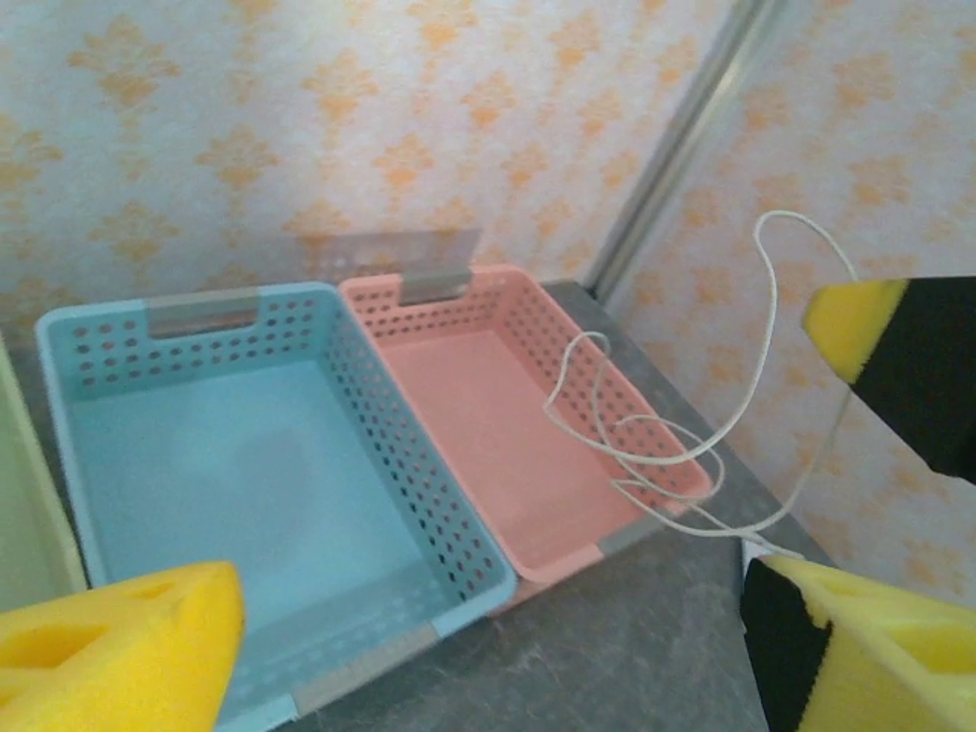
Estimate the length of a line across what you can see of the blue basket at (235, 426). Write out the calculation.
True size ~ 22.2 cm
Edge pixels: (90, 576), (393, 384)
Apparent size = sqrt((393 - 90)**2 + (576 - 384)**2) = 359 px
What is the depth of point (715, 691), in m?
0.448
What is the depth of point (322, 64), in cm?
43.3
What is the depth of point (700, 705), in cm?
43.6
